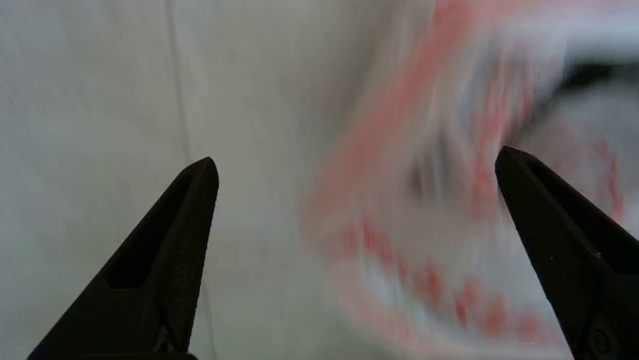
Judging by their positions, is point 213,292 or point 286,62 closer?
point 286,62

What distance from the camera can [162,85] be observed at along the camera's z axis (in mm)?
412

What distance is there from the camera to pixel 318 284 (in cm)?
48.7

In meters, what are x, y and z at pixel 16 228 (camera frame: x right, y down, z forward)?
(-0.346, 0.056, 0.449)

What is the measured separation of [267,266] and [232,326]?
0.316 feet

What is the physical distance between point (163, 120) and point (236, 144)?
0.081 metres

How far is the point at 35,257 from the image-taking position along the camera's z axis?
46.0 cm

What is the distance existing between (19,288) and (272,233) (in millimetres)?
313

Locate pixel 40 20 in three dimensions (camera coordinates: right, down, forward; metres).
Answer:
(-0.276, -0.157, 0.389)

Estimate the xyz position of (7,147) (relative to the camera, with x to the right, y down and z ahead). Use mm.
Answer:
(-335, -34, 422)

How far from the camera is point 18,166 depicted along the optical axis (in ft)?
1.405

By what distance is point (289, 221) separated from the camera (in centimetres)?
45.9

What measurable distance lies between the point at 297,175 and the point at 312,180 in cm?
1.8

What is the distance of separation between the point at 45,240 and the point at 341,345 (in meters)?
0.384

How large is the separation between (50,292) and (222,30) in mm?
375

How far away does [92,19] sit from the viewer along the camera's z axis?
39.1 centimetres

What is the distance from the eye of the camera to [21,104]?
0.410 m

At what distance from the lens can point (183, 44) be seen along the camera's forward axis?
1.322 ft

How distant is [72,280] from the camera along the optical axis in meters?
0.470

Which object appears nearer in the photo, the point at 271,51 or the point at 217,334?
the point at 271,51
